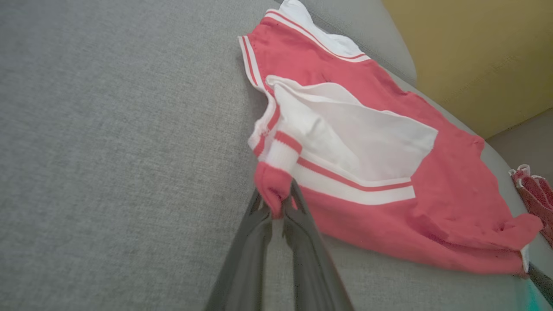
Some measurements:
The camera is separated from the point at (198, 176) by 0.13 m.
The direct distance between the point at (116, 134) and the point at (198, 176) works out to 0.05 m.
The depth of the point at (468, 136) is 0.35 m.
